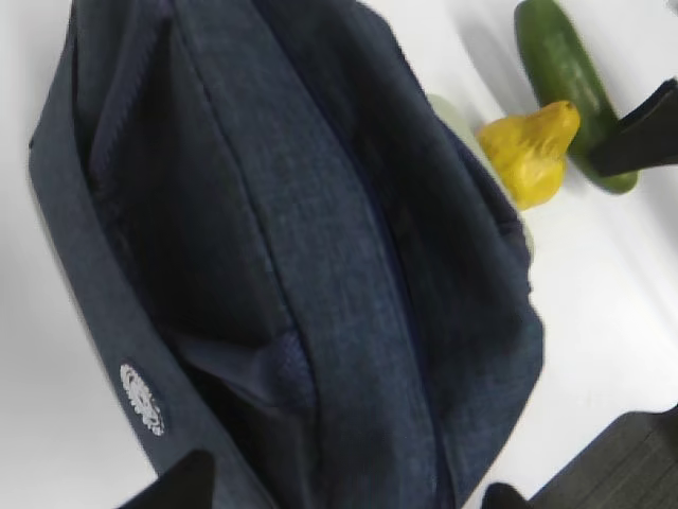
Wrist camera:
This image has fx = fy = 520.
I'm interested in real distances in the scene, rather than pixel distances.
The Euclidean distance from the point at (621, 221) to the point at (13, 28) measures 44.8 cm.
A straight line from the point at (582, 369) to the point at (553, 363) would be 2.4 cm long.
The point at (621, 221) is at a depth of 43.4 cm.
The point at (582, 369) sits 35.8 cm from the camera.
